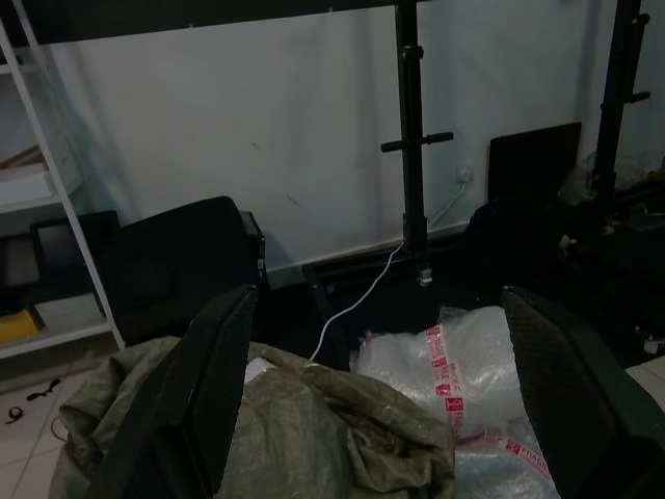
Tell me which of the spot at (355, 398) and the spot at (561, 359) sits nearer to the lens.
the spot at (561, 359)
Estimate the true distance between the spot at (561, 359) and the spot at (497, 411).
34.4 inches
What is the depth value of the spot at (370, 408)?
26.7 inches
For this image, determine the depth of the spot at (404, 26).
51.2 inches
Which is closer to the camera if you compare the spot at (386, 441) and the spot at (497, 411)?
the spot at (386, 441)
